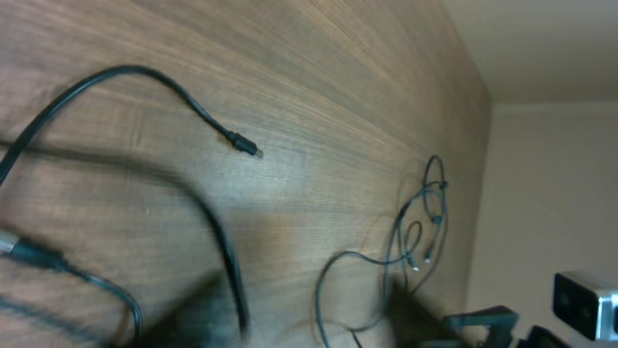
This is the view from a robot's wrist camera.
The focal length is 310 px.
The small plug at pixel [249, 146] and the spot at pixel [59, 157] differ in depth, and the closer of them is the spot at pixel [59, 157].
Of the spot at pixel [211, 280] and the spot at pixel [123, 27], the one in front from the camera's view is the spot at pixel [123, 27].
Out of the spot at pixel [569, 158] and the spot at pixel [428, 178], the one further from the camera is the spot at pixel [569, 158].
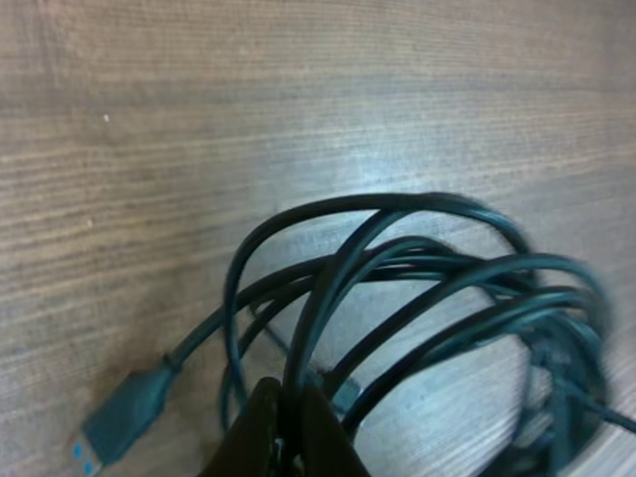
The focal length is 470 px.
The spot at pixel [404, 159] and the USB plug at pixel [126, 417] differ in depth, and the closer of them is the USB plug at pixel [126, 417].
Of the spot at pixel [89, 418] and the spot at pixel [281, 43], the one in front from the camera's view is the spot at pixel [89, 418].
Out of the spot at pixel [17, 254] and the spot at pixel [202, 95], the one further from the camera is the spot at pixel [202, 95].
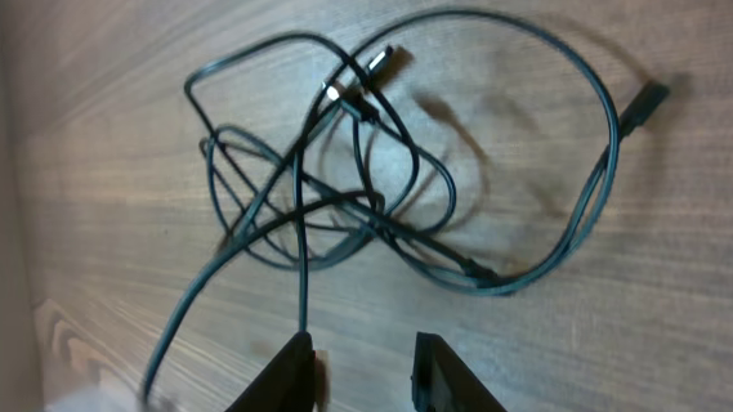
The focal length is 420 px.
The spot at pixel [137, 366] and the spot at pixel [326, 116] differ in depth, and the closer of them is the spot at pixel [326, 116].
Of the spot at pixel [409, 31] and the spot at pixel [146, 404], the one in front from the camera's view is the spot at pixel [409, 31].
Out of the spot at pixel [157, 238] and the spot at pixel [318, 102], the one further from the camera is the spot at pixel [157, 238].
